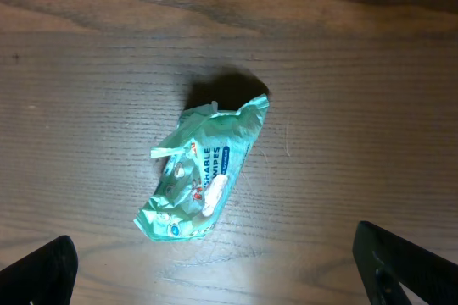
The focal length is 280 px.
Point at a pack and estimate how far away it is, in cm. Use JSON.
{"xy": [201, 174], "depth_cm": 16.0}
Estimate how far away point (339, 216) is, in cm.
22.5
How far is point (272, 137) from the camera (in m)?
0.198
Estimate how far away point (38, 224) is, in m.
0.259
